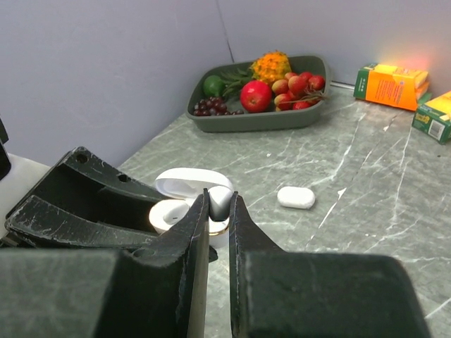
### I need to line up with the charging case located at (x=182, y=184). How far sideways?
Left 1.0 inches

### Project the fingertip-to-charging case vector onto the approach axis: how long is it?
Approximately 1.0 inches

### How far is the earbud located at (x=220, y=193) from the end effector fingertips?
Approximately 0.4 inches

